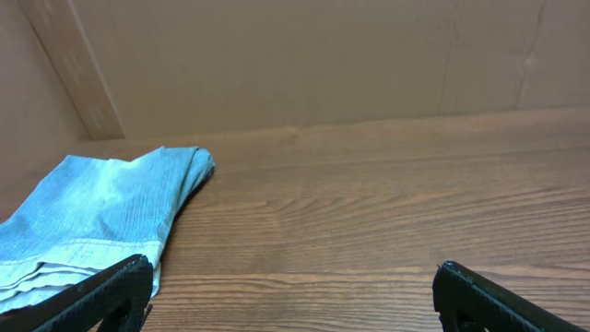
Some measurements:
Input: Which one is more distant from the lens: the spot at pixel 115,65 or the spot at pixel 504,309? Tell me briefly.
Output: Farther: the spot at pixel 115,65
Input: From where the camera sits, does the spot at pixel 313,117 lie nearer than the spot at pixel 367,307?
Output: no
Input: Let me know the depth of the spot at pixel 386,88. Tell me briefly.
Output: I'd estimate 57.6 centimetres.
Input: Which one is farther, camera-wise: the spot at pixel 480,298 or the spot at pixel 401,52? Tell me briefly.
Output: The more distant is the spot at pixel 401,52.
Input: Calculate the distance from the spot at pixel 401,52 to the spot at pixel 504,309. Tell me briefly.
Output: Close to 55.3 centimetres.
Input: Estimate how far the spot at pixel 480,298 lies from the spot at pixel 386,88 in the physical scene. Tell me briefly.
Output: About 55.1 centimetres apart.
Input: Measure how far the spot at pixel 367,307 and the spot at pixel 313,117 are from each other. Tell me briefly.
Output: roughly 41.9 centimetres
